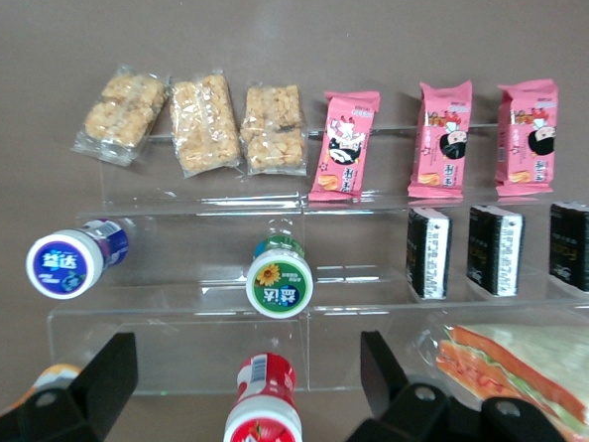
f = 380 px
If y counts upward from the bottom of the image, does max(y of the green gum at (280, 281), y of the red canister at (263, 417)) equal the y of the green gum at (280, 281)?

yes

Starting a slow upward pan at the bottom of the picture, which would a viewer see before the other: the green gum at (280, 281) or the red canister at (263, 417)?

the red canister

